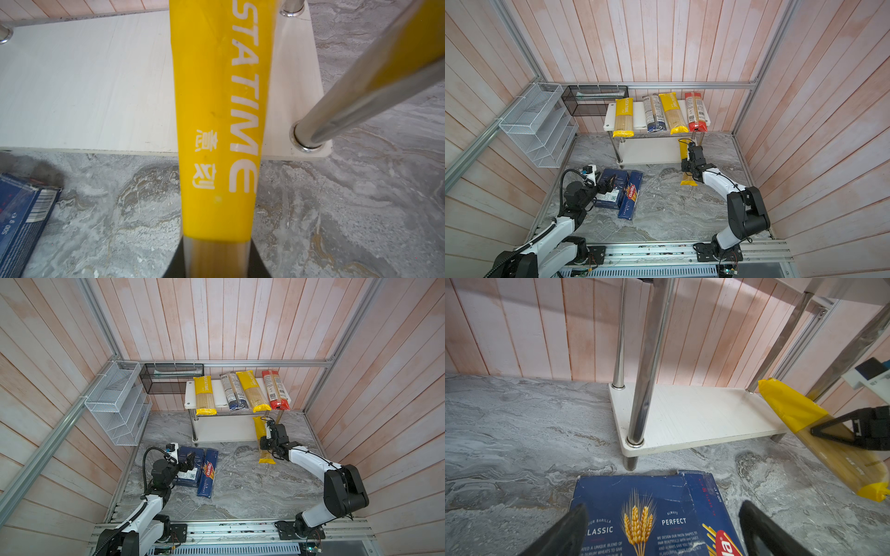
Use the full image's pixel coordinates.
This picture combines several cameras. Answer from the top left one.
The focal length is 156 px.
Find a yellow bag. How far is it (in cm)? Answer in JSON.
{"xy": [216, 120], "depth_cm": 7.0}
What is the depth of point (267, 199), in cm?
19.7
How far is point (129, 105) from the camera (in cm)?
18.8
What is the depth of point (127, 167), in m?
0.235
